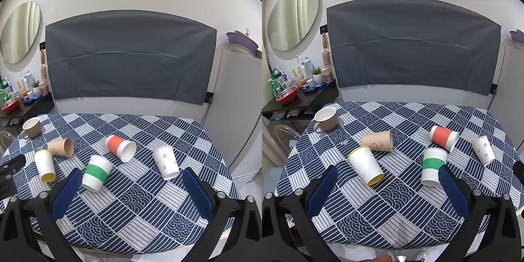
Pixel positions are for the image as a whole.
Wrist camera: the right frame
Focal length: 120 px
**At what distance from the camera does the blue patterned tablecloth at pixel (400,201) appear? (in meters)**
0.278 meters.

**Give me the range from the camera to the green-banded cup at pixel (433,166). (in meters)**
0.291 meters.

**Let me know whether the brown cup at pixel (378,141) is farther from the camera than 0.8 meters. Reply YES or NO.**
NO.

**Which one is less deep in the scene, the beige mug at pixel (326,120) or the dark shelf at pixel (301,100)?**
The beige mug.

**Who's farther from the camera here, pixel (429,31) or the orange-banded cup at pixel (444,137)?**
Pixel (429,31).

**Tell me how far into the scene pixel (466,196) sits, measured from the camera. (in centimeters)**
6.4 centimeters.

